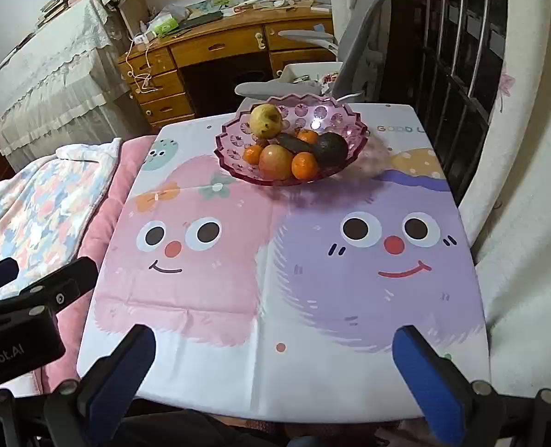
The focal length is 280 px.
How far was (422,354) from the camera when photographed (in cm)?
8.4

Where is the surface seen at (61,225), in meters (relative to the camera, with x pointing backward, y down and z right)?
(-0.764, -0.009, -0.734)

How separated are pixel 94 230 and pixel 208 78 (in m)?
1.320

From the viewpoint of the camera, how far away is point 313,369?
12.72 inches

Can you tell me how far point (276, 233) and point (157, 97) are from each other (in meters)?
1.418

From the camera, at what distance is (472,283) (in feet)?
1.120

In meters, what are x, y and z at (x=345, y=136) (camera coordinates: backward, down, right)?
(-0.507, -0.168, 0.132)

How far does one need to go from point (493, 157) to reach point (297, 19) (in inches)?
45.39

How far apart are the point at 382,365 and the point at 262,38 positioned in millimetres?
1364

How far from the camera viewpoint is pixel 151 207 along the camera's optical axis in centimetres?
54.2

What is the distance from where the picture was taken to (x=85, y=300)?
1.989ft

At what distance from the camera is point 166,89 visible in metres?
1.385

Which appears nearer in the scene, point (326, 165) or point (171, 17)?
point (326, 165)

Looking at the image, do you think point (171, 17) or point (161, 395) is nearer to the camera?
point (161, 395)

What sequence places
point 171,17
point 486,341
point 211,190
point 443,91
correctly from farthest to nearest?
point 171,17 → point 443,91 → point 211,190 → point 486,341

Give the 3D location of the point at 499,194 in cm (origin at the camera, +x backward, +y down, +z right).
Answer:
(-31.8, -4.9, 32.9)

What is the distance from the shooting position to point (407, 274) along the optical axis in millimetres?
373

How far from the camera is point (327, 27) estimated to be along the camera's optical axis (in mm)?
1052

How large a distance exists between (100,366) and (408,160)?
55.9 cm

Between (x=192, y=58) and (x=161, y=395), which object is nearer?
(x=161, y=395)

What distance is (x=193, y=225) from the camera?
1.616 ft

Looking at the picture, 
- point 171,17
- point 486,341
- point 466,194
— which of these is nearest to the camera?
point 486,341

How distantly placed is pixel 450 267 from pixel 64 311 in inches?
34.59
